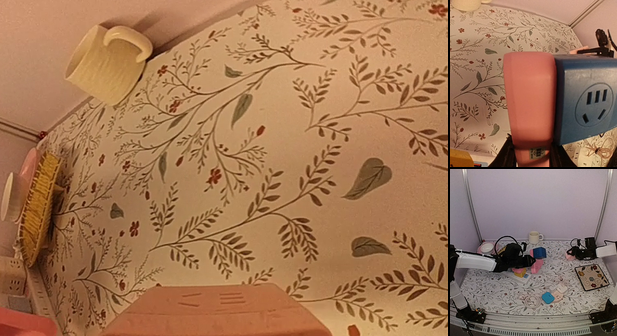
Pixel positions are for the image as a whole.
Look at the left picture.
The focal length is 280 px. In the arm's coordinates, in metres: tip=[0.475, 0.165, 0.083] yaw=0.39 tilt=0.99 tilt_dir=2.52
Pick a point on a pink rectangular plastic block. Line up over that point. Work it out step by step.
Pink rectangular plastic block: pixel (214, 333)
Spot straight below the gripper: (215, 334)
Offset right in the image ≈ 0.026 m
Offset up in the image ≈ 0.006 m
Image right, in the arm's axes = (cos(yaw), sin(yaw)) = (cos(0.39), sin(0.39)) = (0.925, 0.380)
Image up, in the arm's axes = (-sin(yaw), cos(yaw)) = (-0.380, 0.925)
Move = offset right × image right + offset up × image up = 0.026 × (0.925, 0.380) + 0.006 × (-0.380, 0.925) = (0.022, 0.015) m
Goal = tip + move = (0.475, 0.165) + (0.022, 0.015) = (0.497, 0.180) m
Length of the move = √(0.022² + 0.015²) = 0.027 m
Lined up to begin with (within 0.02 m)? 0.027 ≥ 0.02, so no
